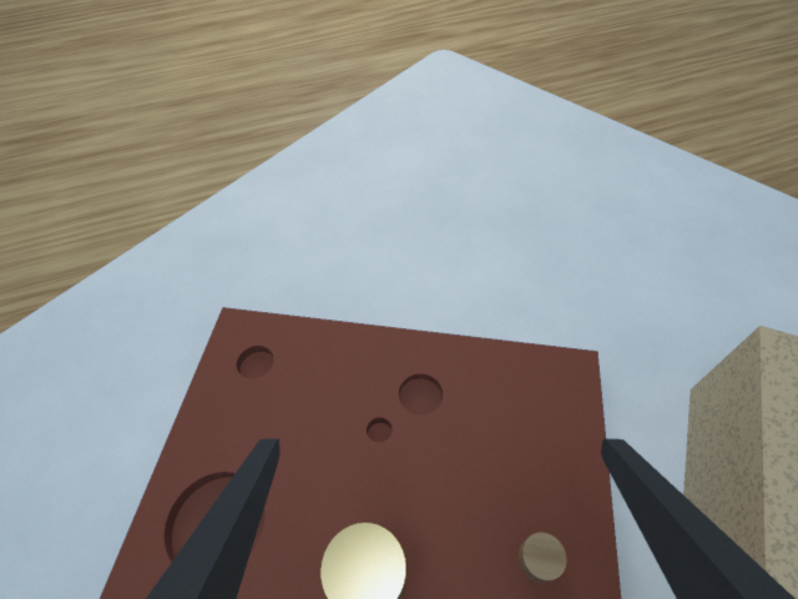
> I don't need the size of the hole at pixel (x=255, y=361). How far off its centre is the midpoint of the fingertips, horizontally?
~11.8 cm
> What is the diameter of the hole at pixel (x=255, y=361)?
~1.9 cm
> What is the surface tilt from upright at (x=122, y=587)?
~90°
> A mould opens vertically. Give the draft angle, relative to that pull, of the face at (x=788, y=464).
~90°
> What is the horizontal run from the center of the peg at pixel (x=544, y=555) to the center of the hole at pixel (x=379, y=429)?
~8.5 cm
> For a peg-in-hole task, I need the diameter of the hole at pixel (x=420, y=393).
~2.2 cm
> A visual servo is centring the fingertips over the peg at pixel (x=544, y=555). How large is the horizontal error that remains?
~4.6 cm
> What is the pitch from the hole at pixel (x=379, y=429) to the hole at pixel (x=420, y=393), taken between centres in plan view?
~2.7 cm
